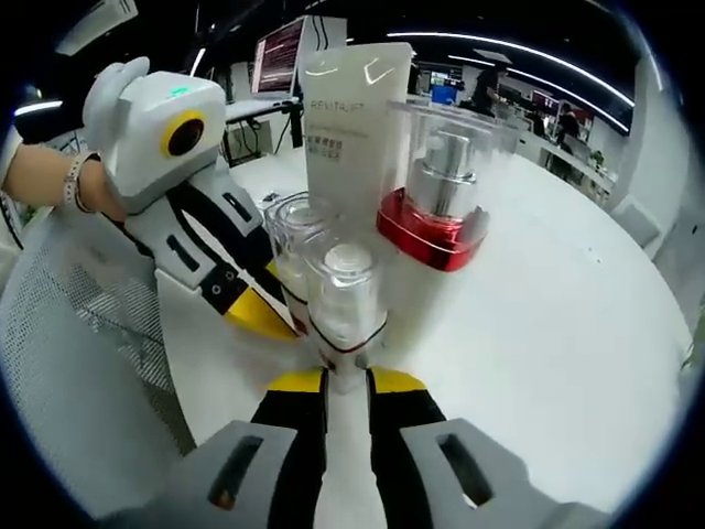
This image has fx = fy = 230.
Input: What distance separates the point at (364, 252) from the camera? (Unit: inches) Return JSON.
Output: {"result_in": 3.0}
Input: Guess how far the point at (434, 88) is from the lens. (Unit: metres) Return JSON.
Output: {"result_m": 1.939}
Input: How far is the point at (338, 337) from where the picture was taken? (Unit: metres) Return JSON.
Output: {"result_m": 0.087}
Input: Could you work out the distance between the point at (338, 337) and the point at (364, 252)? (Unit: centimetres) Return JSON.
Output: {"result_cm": 3.5}
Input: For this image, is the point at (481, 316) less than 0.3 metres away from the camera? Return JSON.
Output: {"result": true}
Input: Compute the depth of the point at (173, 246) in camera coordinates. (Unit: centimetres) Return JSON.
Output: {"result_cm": 10.7}
